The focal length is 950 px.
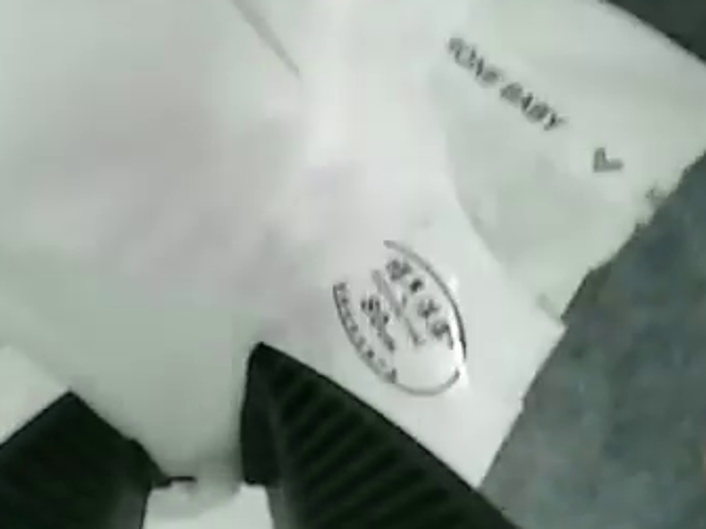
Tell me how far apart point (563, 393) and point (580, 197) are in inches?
2.11

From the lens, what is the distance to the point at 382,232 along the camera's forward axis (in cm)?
17.4

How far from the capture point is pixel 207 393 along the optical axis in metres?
0.134

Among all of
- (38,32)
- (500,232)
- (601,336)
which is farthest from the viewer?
(601,336)

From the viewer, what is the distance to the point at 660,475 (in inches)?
8.50

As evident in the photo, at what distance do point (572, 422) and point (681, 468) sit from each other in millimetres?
26

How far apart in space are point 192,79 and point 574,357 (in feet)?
0.327

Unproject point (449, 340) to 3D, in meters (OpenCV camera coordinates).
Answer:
(0.018, 0.014, 0.181)

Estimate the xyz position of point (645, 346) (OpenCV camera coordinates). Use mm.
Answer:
(60, 17, 204)

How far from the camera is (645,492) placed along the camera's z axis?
21.7 centimetres

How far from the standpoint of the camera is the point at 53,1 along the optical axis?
150 millimetres

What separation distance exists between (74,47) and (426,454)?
0.089 m

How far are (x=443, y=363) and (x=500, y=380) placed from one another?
11 mm

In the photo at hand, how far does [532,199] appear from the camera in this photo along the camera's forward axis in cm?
17.1

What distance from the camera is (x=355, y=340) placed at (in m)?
0.181

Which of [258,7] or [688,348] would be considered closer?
[258,7]

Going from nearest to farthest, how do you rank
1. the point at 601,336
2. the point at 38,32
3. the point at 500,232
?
the point at 38,32 → the point at 500,232 → the point at 601,336

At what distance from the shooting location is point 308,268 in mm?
176

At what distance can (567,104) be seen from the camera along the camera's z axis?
163mm

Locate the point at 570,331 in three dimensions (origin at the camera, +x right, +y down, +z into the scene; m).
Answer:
(0.044, 0.014, 0.203)

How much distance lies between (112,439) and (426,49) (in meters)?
0.082

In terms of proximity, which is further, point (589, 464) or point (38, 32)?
point (589, 464)

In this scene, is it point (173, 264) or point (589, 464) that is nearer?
point (173, 264)
